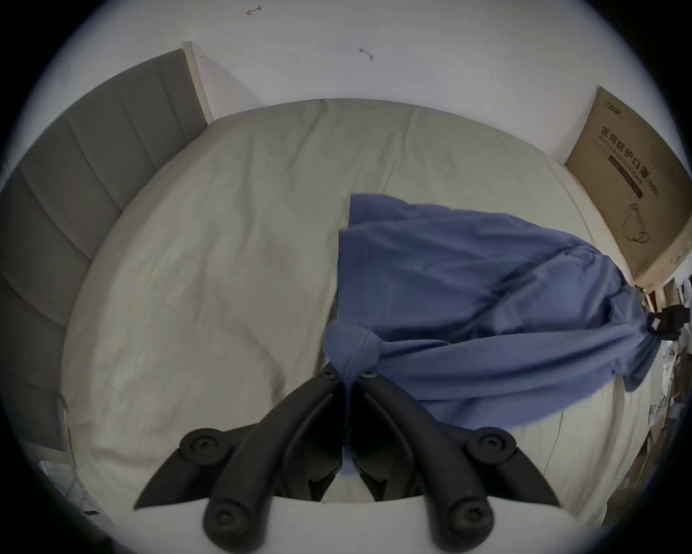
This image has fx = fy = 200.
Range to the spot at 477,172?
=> Approximately 269 mm
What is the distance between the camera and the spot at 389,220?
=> Approximately 202 mm
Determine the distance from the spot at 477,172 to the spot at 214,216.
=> Approximately 402 mm
